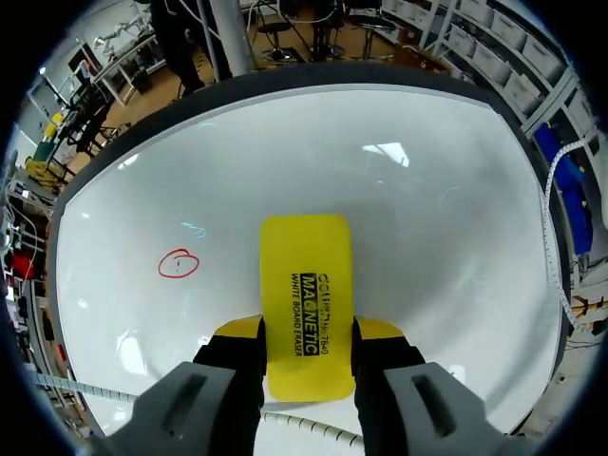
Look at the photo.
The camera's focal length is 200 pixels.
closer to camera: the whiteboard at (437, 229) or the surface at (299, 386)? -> Closer: the surface at (299, 386)
